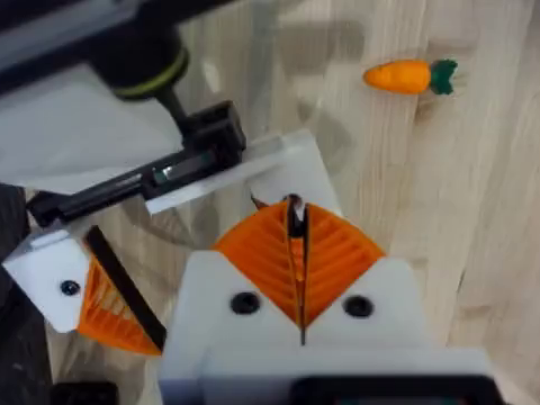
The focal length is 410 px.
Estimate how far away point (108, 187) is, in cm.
18.6
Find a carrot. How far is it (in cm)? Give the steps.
Position in the image: (401, 77)
Endpoints: (363, 77), (450, 77)
Span in the image = 450 − 363 = 87 px
Real span ≈ 7.3 cm
Depth = focal length × real span / span in the image = 410 × 7.3 / 87 = 34.4 cm
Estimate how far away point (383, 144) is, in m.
0.397
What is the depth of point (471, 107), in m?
0.393
